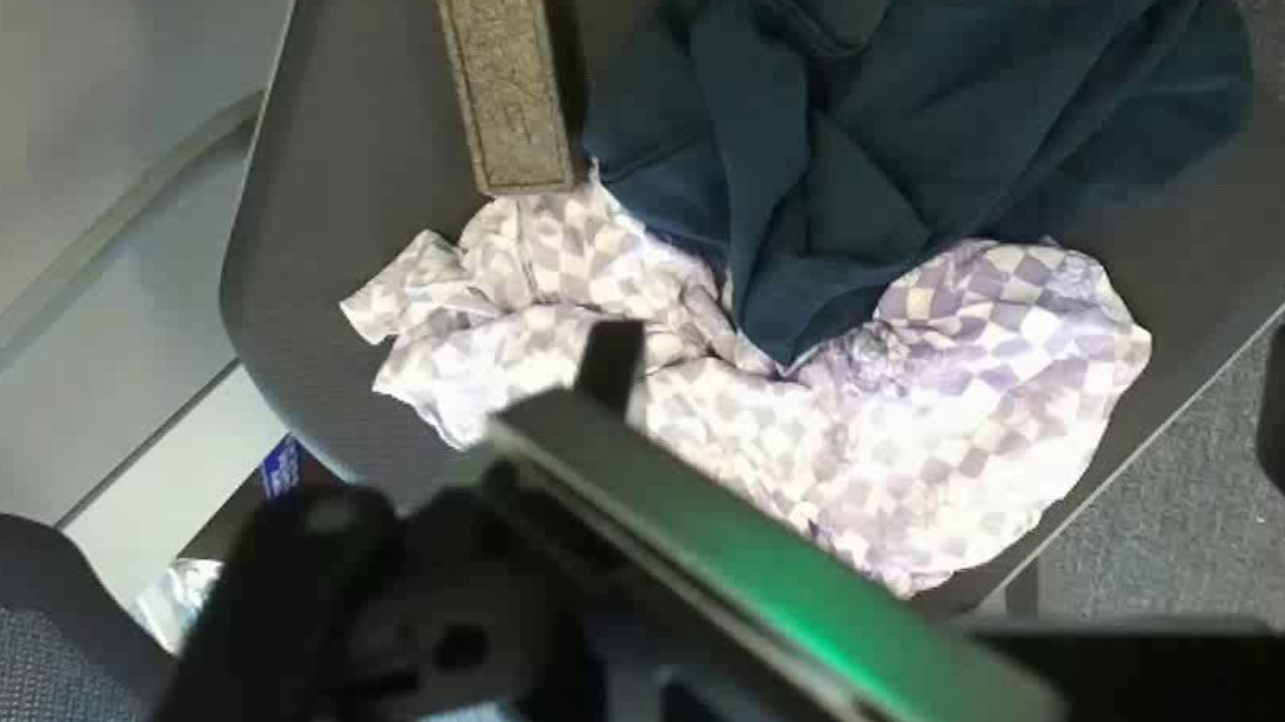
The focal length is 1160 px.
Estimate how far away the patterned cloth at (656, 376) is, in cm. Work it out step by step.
Physical size ≈ 37.2 cm
Endpoints: (363, 336), (1099, 437)
Size in the image = √((1099 − 363)² + (437 − 336)²) = 743 px
Depth = focal length × physical size / size in the image = 1160 × 37.2 / 743 = 58.1 cm
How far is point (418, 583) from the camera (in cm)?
10.7
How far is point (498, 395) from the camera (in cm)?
59.0
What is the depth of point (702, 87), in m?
0.47
